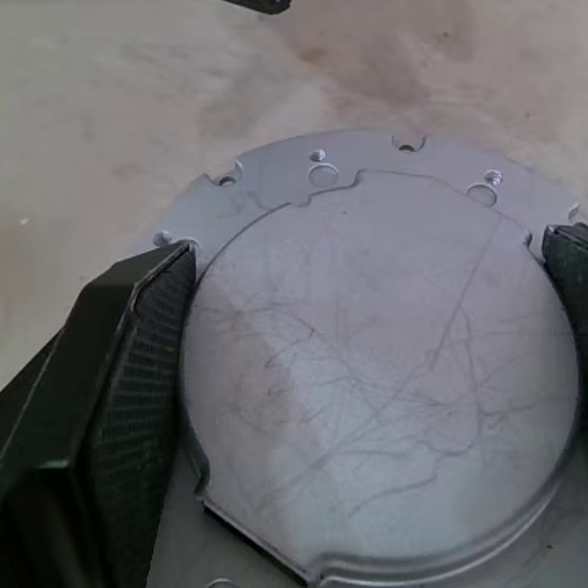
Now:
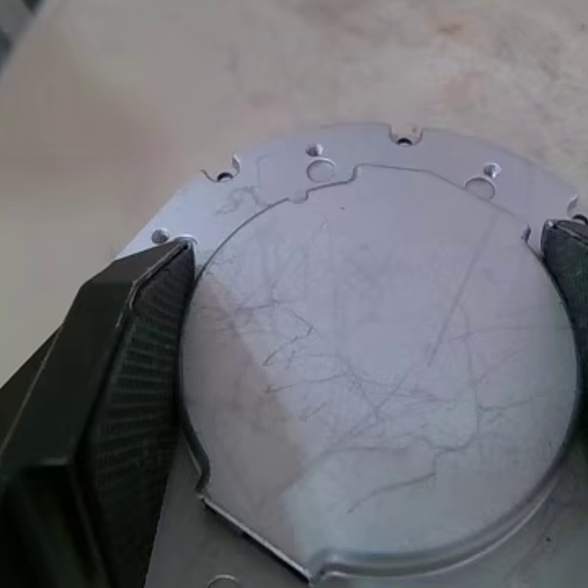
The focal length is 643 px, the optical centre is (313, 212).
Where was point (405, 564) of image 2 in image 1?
moved
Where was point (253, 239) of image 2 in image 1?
moved
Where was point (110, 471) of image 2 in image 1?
on the gripper
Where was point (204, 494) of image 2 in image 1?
on the gripper
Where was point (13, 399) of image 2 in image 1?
on the gripper
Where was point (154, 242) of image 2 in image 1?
on the gripper
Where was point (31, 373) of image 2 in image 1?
on the gripper
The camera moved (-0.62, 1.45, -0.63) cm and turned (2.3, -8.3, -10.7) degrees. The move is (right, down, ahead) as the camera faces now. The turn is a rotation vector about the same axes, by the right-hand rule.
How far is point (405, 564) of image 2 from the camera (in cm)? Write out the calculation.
Same point in image 1: it moved, so can't triangulate
Depth ≈ 7.5 cm
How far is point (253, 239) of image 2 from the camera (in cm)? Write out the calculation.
Same point in image 1: it moved, so can't triangulate
Depth ≈ 10.3 cm
